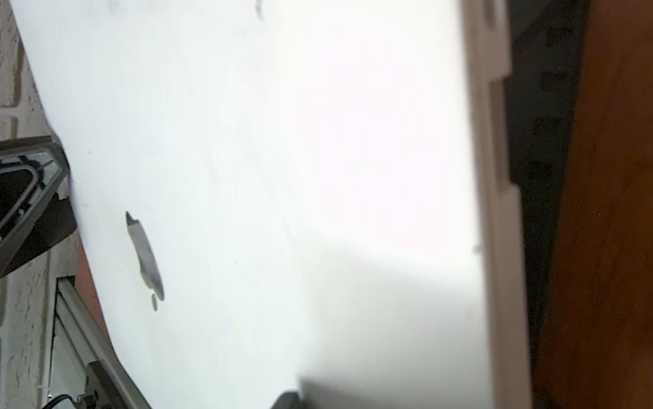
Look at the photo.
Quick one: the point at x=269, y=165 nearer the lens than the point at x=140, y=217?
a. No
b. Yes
b
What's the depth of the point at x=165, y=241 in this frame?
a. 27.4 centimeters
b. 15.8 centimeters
b
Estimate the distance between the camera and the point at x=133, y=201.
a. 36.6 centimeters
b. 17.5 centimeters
b
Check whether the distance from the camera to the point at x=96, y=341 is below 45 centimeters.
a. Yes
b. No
b
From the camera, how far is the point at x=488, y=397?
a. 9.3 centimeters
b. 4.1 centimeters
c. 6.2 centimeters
c
